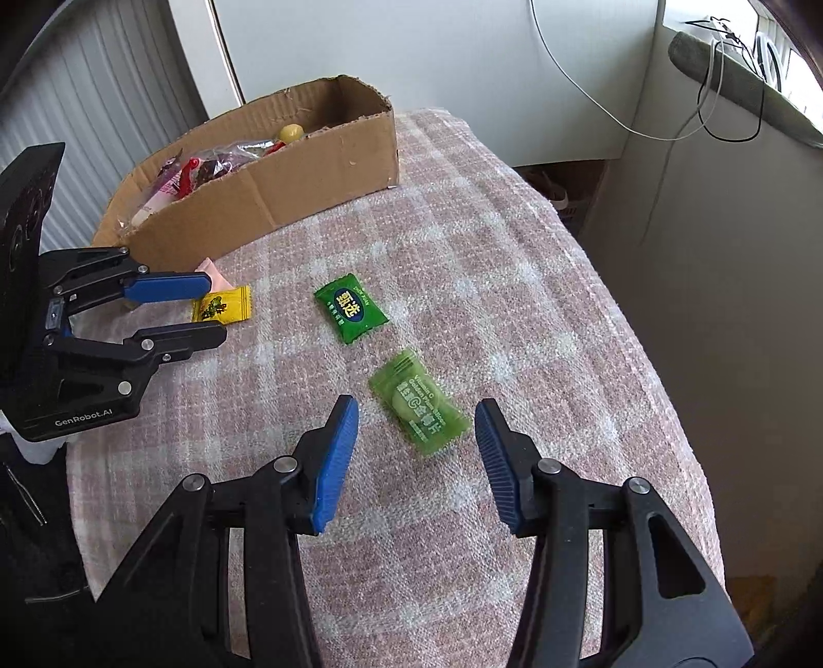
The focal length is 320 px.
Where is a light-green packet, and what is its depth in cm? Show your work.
Position in the image: (427, 416)
Edges: (398, 418), (437, 387)
Apparent size = √((437 - 398)² + (418 - 387)²) = 50 px
Physical size ≈ 2.2 cm
Distance = focal length × physical size / apparent size = 320 × 2.2 / 50 = 14.1 cm
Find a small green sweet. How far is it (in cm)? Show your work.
Position in the image: (355, 314)
Edges: (333, 318), (368, 296)
Apparent size = √((368 - 333)² + (318 - 296)²) = 41 px
Physical size ≈ 2.2 cm
Distance = focal length × physical size / apparent size = 320 × 2.2 / 41 = 17.2 cm
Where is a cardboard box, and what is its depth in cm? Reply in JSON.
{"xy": [347, 159], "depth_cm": 18.5}
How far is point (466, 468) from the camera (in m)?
0.124
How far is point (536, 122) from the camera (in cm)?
37.8
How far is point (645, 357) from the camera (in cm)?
14.5
